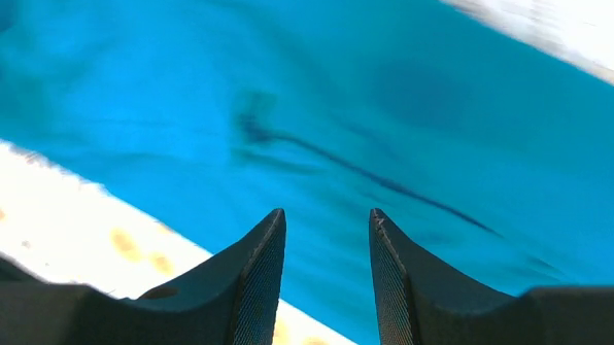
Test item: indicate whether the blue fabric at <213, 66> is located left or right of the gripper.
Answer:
left
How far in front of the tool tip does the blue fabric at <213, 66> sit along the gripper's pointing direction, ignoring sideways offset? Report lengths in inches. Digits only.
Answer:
4.3
